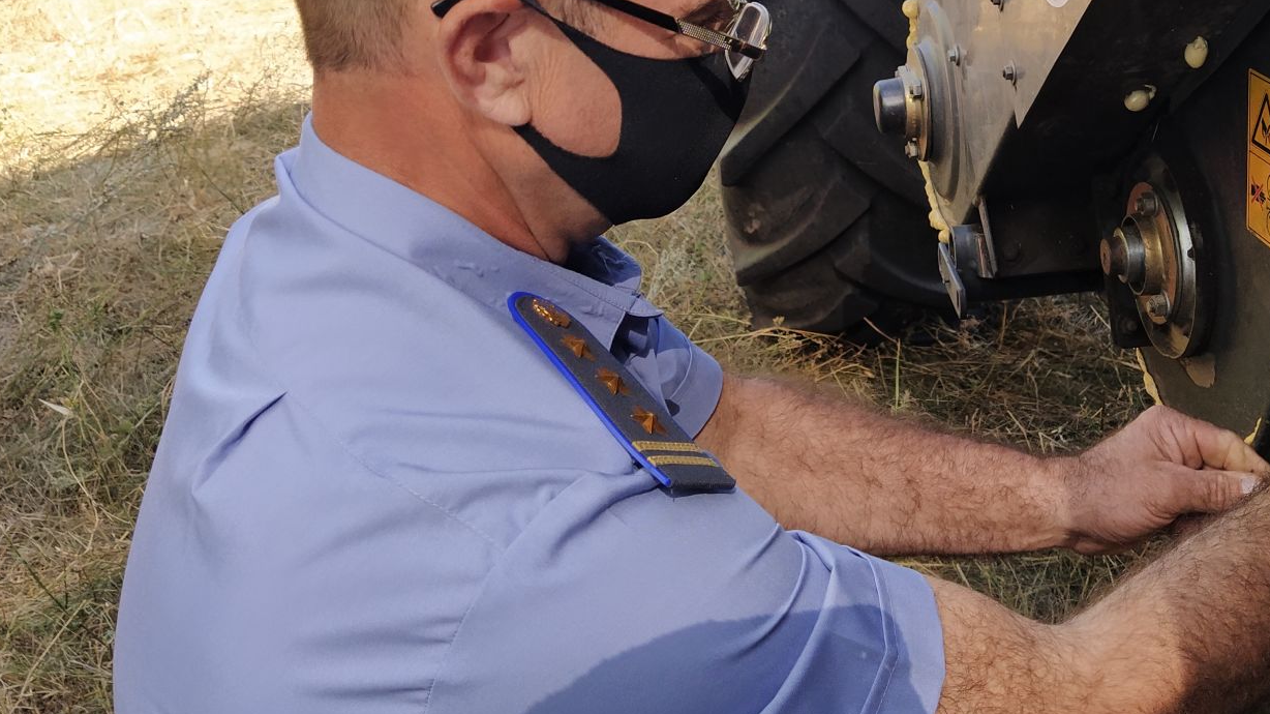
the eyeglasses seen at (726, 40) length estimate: 15.3 cm
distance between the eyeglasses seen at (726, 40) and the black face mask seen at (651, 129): 5.4 cm
